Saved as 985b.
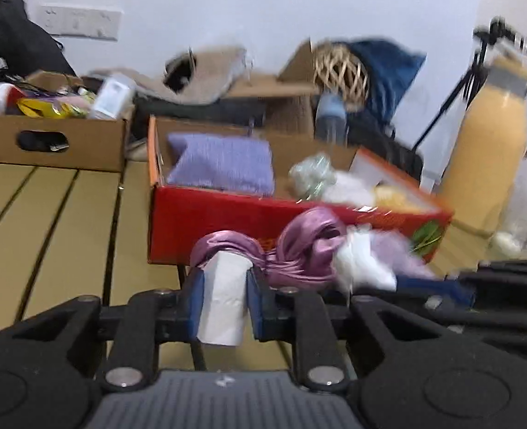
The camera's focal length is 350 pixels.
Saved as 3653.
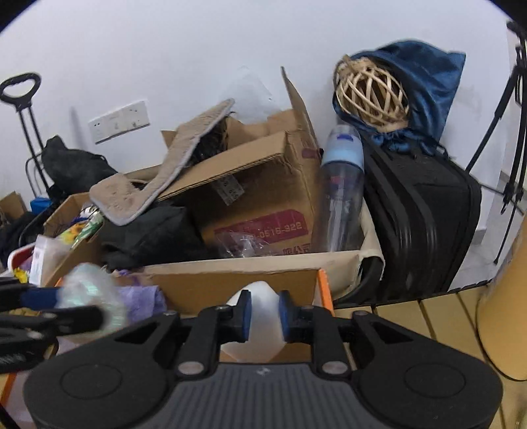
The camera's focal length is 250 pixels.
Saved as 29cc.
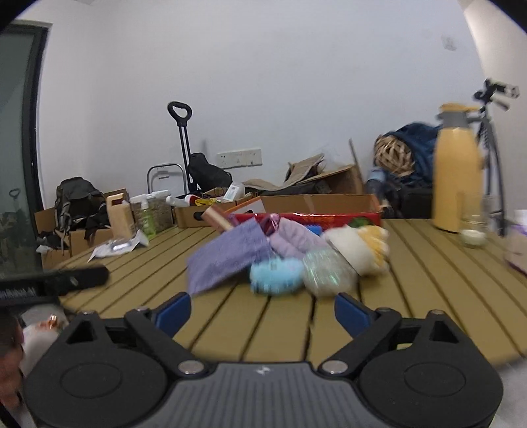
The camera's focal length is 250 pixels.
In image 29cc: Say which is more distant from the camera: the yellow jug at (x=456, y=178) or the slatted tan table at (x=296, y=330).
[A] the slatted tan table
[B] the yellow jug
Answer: [B]
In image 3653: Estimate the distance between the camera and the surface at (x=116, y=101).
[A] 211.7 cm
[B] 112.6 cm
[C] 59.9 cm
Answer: [C]
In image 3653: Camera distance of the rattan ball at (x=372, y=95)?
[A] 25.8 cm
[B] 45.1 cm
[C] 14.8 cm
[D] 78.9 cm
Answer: [B]
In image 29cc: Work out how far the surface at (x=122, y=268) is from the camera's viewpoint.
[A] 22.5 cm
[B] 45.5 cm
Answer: [B]
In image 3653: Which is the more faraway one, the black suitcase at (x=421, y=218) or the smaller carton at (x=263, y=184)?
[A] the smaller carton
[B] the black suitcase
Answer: [A]
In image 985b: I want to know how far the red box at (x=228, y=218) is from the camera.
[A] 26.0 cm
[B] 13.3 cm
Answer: [A]
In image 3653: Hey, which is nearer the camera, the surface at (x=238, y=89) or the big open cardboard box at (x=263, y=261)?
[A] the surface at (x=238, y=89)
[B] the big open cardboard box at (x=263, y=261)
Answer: [B]
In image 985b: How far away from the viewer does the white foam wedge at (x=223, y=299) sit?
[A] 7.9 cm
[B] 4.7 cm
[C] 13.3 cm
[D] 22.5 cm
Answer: [C]
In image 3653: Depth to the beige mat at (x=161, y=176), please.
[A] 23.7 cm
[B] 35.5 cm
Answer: [B]
